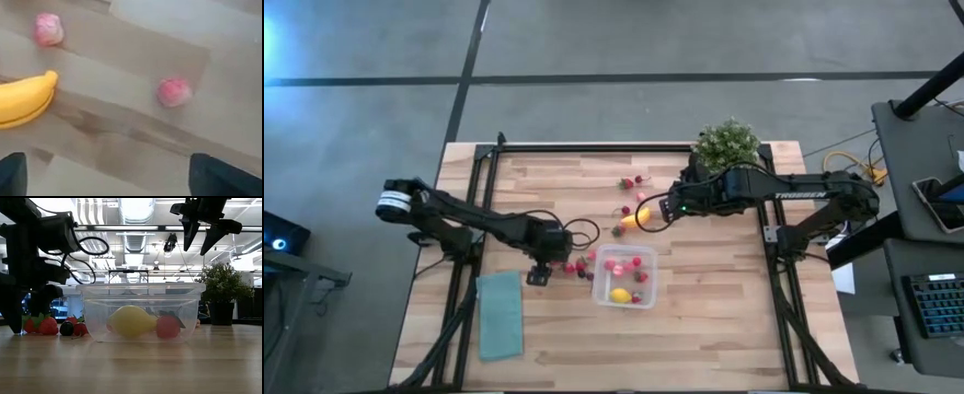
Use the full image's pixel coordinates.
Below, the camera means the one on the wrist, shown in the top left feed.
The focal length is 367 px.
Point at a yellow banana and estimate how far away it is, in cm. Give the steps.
Location: (1, 99)
Edges: (0, 83), (7, 127)
Size in the image = √((7 − 0)² + (127 − 83)²) = 45 px
Actual size ≈ 3.6 cm
Distance = focal length × actual size / size in the image = 367 × 3.6 / 45 = 29.4 cm
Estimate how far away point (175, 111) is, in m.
0.309
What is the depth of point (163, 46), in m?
0.320
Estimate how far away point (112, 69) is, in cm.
32.0
